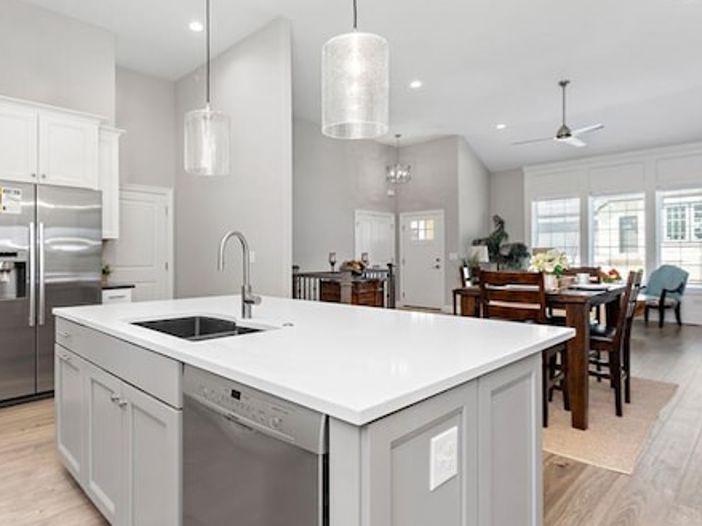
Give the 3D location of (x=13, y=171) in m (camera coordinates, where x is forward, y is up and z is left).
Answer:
(3.20, 0.72, 2.68)

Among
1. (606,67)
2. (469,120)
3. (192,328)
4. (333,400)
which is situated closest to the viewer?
(333,400)

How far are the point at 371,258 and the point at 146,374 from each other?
7.26 metres

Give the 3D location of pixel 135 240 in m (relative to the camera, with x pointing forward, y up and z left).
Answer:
(4.98, 0.26, 2.57)

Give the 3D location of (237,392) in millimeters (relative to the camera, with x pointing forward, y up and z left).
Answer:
(1090, -325, 290)

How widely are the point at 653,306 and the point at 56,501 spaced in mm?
8316

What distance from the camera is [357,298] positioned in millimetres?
5599

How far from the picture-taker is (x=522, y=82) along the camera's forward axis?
19.9 feet

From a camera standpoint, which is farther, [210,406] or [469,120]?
[469,120]

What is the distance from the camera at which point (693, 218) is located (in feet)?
26.1

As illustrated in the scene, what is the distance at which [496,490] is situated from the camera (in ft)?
4.29

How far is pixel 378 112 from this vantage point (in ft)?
6.08

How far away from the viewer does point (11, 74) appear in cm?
359

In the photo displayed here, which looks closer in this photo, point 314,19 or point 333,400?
point 333,400

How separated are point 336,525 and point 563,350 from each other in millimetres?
2784

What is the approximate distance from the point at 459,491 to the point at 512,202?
9110 millimetres

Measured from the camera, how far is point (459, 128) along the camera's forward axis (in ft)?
26.4

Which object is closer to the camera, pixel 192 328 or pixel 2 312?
pixel 192 328

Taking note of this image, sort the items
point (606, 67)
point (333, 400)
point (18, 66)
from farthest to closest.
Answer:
point (606, 67) > point (18, 66) > point (333, 400)

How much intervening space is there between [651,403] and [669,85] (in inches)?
184

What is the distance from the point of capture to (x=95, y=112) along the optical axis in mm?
4162

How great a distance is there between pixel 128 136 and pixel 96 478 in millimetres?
4375

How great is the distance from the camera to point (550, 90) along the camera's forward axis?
6.35m
